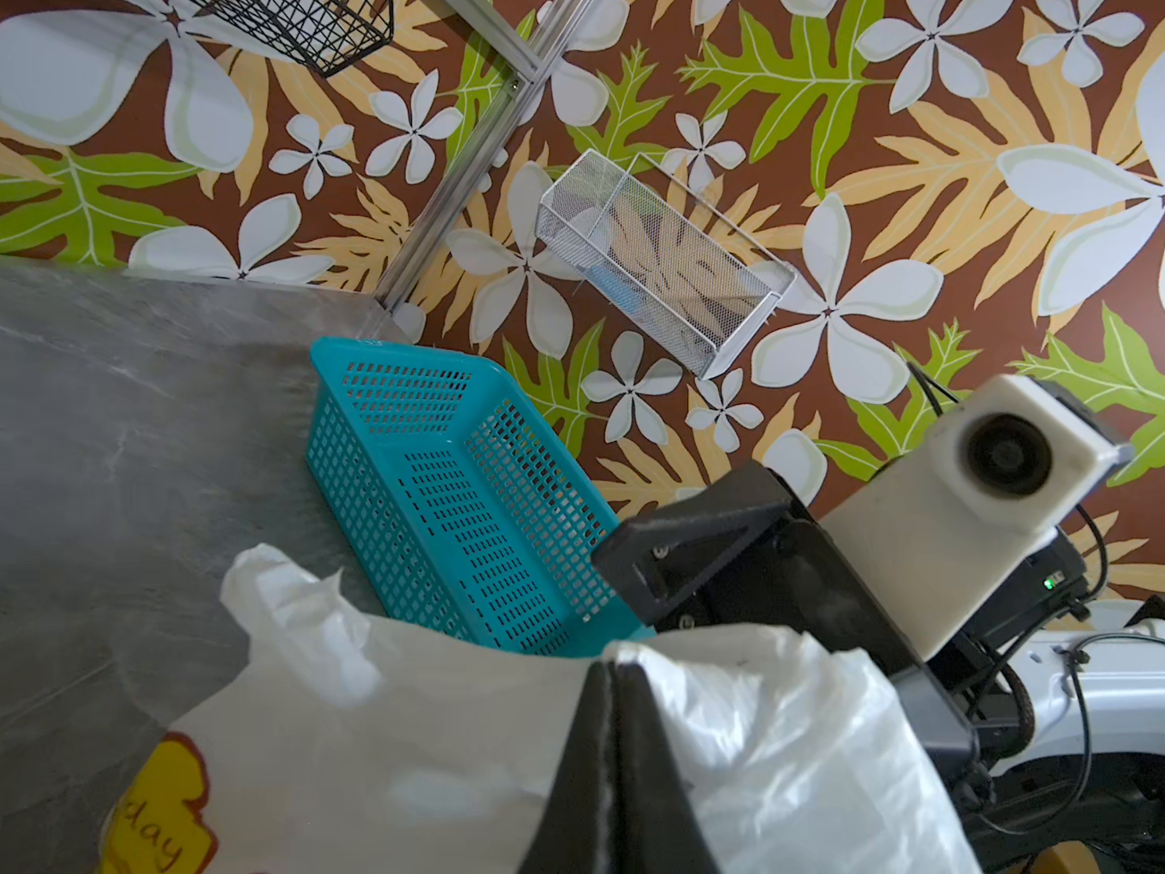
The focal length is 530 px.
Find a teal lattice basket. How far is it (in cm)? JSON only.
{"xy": [472, 513], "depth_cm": 59.2}
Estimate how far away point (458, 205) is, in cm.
79.5
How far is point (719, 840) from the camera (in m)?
0.09
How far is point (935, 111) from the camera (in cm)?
57.4
